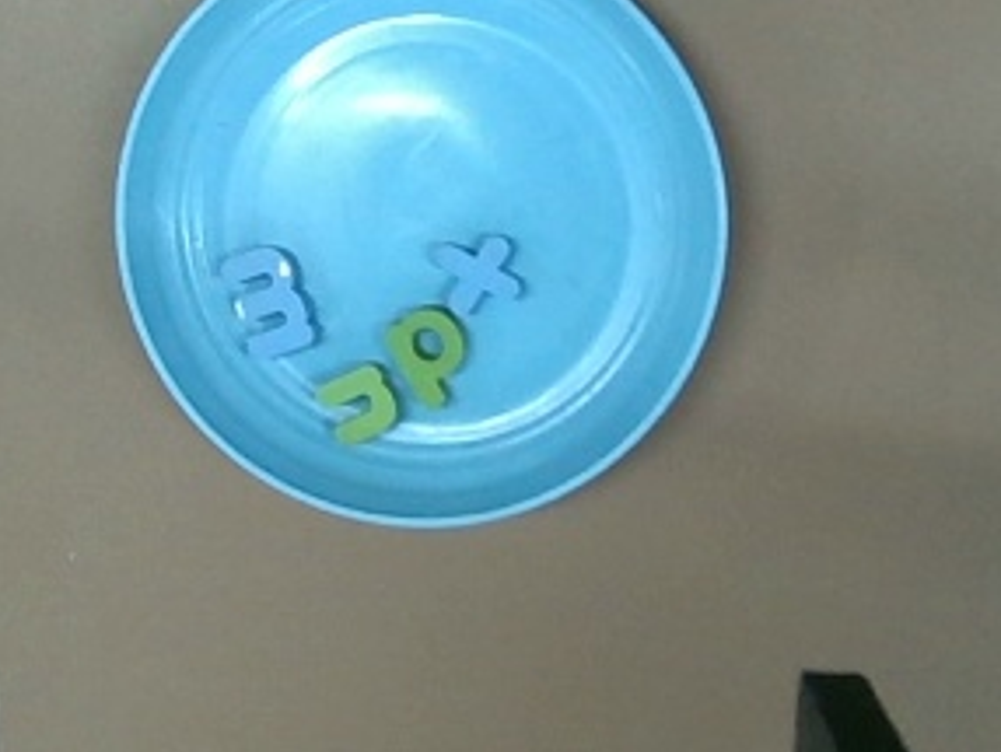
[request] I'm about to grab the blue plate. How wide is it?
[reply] 20.0 centimetres
